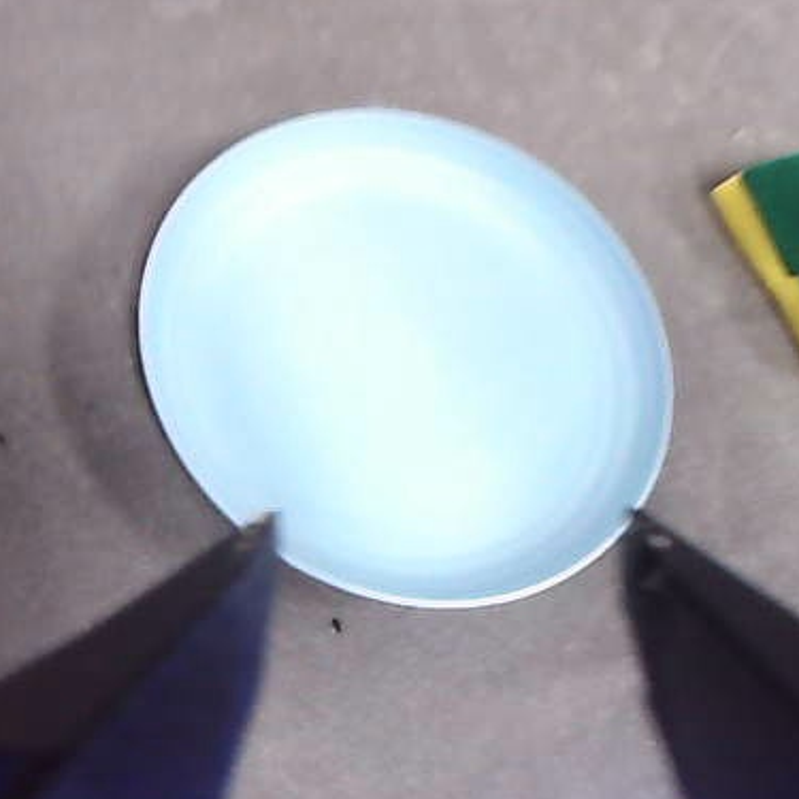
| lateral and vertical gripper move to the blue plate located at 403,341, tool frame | 1.8 cm left and 5.8 cm down. |
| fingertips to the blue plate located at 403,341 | 24.6 cm. |
